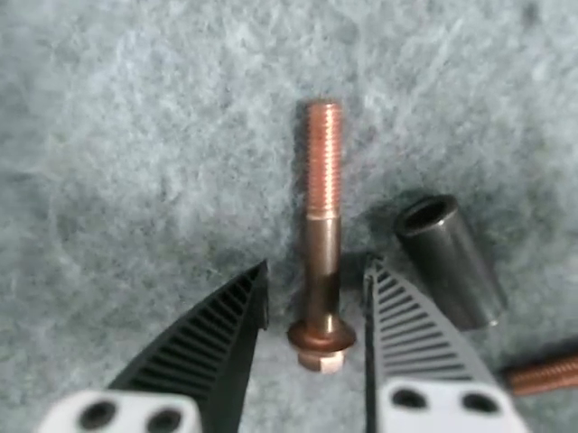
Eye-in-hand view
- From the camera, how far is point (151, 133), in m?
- Close to 0.110 m.
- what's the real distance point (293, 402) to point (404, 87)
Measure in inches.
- Roughly 4.1 in in a straight line.
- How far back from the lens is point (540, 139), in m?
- About 0.103 m.
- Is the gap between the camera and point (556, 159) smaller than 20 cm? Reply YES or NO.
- YES
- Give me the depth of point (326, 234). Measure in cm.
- It's roughly 10.7 cm from the lens.
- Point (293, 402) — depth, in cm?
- Close to 13.6 cm.
